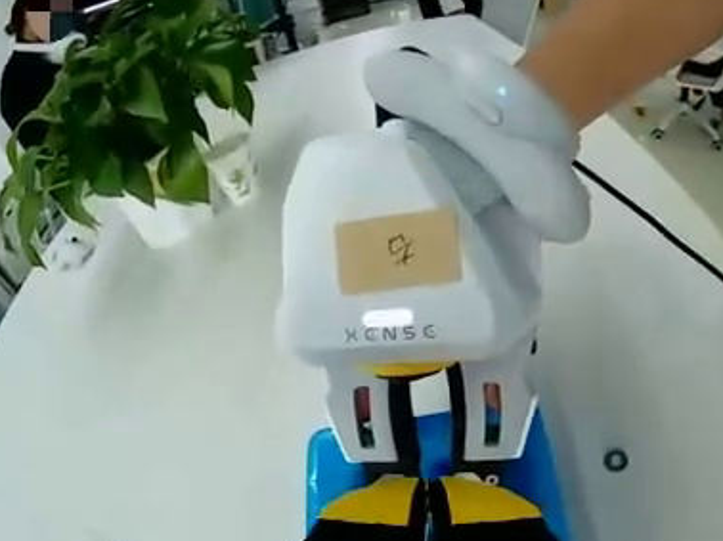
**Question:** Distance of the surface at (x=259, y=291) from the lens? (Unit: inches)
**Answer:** 15.4

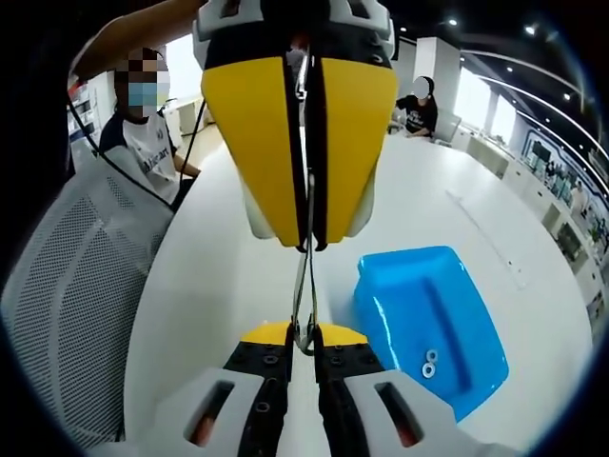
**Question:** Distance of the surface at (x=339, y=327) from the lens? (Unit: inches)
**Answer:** 3.8

